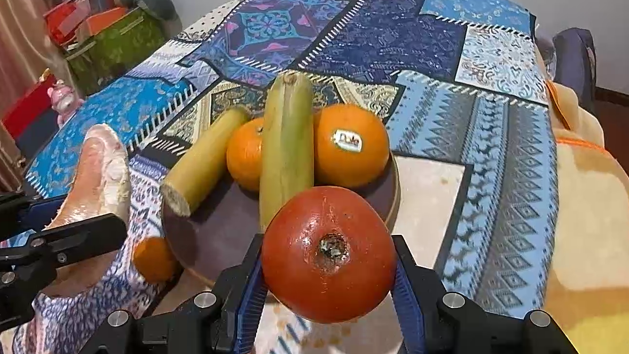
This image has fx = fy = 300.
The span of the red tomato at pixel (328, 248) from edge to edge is 2 in.
